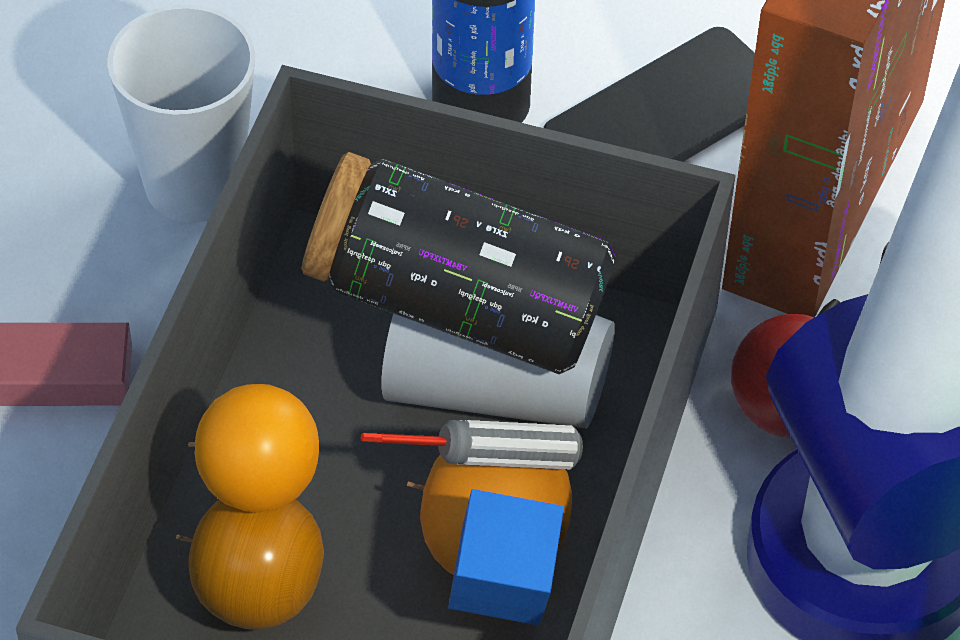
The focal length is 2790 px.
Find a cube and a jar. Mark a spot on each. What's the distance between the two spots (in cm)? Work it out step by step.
Cube: pixel (506, 557), depth ≈ 137.1 cm
Jar: pixel (459, 262), depth ≈ 142.3 cm
Difference in the image plane ≈ 14.8 cm
Depth difference = 142.3 − 137.1 = 5.2 cm
Distance = √(difference in the image plane² + depth difference²) = √(14.8² + 5.2²) = 15.7 cm
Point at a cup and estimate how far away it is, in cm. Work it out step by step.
Location: (184, 77)
Edges: (127, 131), (251, 93)
Apparent size = √((251 − 127)² + (131 − 93)²) = 130 px
Actual size ≈ 7.4 cm
Distance = focal length × actual size ÷ apparent size = 2790 × 7.4 ÷ 130 = 158.8 cm
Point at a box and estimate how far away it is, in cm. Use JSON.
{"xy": [821, 138], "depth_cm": 147.7}
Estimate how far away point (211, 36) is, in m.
1.600
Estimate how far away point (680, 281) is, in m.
1.583
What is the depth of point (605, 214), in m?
1.557
